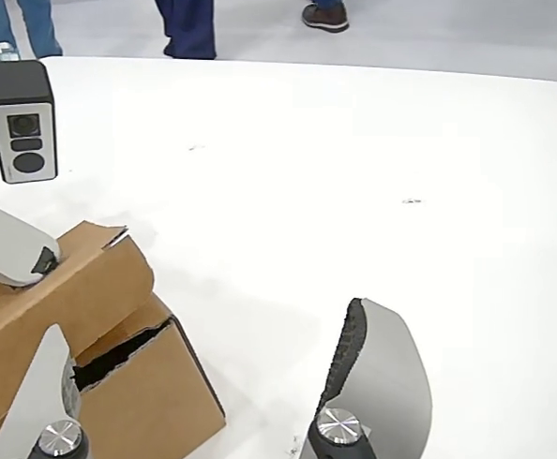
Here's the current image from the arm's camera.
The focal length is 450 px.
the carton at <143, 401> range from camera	159mm
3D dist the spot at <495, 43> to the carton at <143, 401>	1892mm
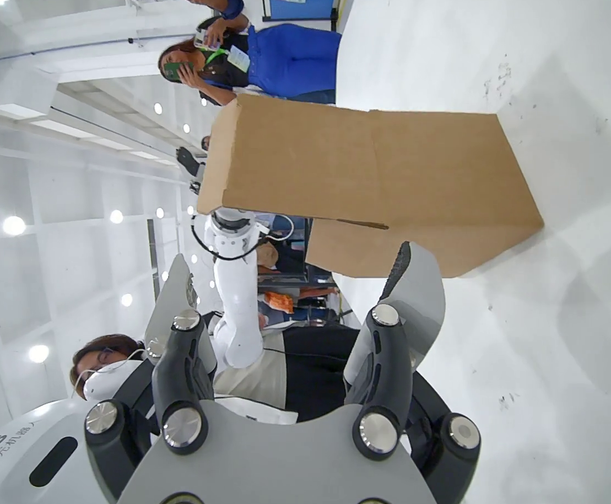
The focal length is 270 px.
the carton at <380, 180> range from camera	136mm
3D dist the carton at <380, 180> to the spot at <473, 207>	48mm
